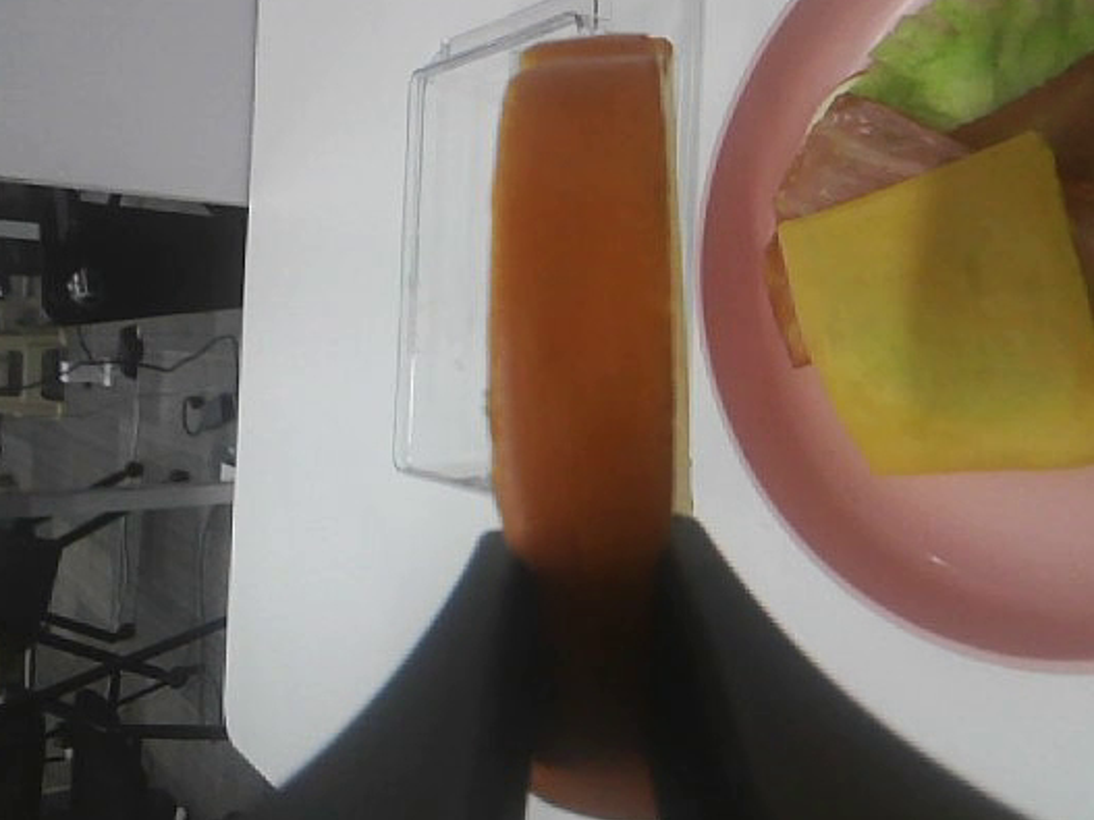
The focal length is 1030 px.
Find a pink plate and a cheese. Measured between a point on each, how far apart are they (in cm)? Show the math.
Pink plate: at (1090, 563), depth: about 26.8 cm
Cheese: at (937, 285), depth: about 27.3 cm
Offset across the image: about 8.0 cm
Depth offset = 27.3 - 26.8 = 0.5 cm
Total distance = sqrt(offset across the image^2 + depth offset^2) = sqrt(8.0^2 + 0.5^2) = 8.0 cm
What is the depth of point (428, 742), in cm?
7.5
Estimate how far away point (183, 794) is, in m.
3.058
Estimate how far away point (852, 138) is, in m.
0.300
